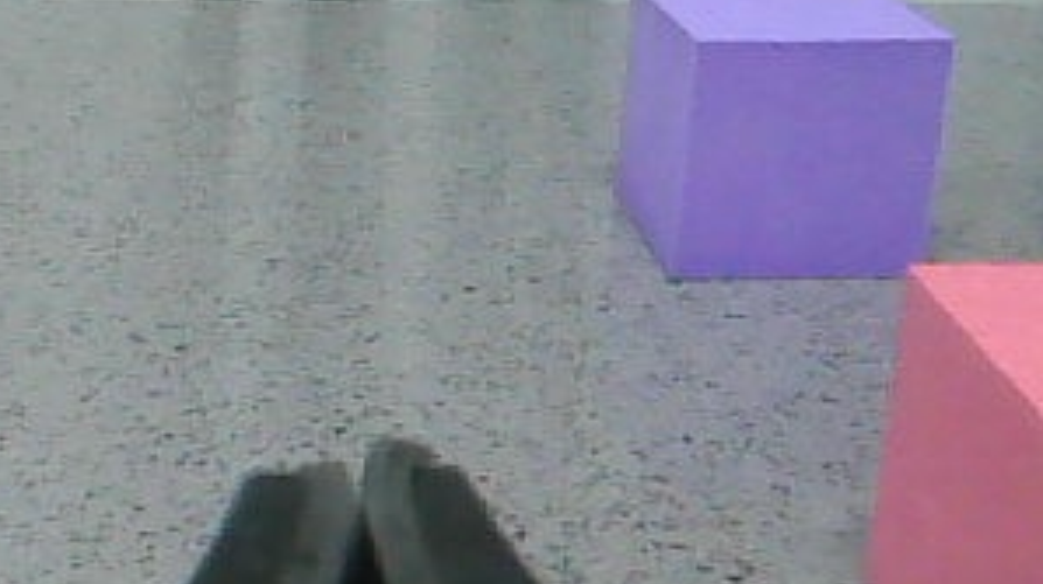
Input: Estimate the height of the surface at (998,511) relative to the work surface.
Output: 3.9 centimeters
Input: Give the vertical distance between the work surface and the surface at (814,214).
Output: 1.7 centimeters
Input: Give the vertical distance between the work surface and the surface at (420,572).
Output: 10.7 centimeters
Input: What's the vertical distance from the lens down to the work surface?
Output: 16.4 centimeters
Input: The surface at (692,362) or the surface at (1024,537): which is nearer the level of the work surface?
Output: The surface at (692,362)
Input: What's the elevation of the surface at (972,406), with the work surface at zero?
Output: 4.9 centimeters
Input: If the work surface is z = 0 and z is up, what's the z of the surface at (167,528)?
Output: 0.0 centimeters
